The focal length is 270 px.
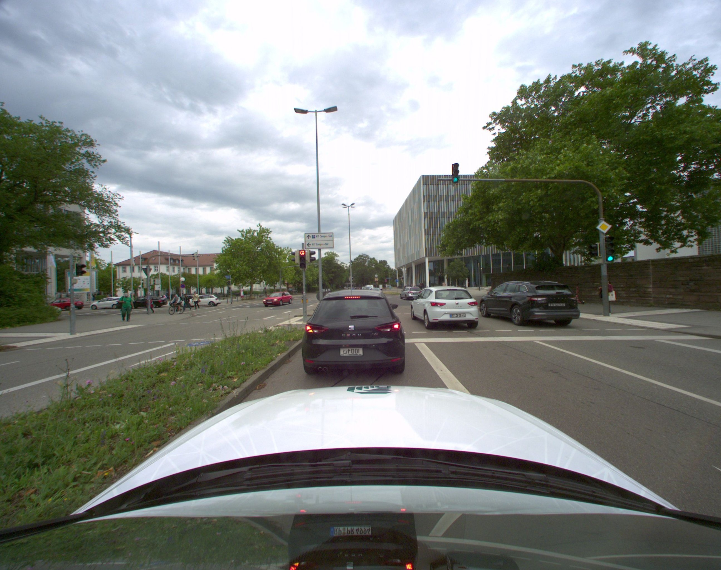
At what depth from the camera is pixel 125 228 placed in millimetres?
25645

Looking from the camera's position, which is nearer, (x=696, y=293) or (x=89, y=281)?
(x=696, y=293)

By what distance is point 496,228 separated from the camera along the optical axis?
1972 cm

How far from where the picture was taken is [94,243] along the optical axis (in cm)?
2398

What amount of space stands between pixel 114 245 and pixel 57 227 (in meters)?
3.67

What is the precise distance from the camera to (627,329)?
8444mm

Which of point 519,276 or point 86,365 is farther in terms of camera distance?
point 519,276

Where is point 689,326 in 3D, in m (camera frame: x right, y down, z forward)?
(10.10, 1.33, 8.41)

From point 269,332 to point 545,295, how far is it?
8.56 metres

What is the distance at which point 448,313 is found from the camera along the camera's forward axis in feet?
26.6

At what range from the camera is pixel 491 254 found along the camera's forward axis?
64.7 meters

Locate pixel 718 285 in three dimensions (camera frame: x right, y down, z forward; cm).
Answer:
(1413, 7, 1079)

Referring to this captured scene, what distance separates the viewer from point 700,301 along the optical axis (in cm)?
1135

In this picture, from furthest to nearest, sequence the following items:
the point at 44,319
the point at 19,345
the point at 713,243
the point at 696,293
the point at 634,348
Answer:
the point at 713,243 > the point at 44,319 > the point at 696,293 > the point at 19,345 > the point at 634,348

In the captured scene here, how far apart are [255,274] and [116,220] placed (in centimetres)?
1884

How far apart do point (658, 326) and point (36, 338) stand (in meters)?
23.4

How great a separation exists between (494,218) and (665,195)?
10.2 m

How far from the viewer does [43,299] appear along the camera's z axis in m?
18.9

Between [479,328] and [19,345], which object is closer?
[479,328]

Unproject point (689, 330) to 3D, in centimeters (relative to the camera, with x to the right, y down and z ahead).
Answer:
(947, 135, 789)

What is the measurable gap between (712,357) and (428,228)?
63188 millimetres

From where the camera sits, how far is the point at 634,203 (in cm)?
1927

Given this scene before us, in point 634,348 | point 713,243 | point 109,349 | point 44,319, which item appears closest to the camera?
point 634,348
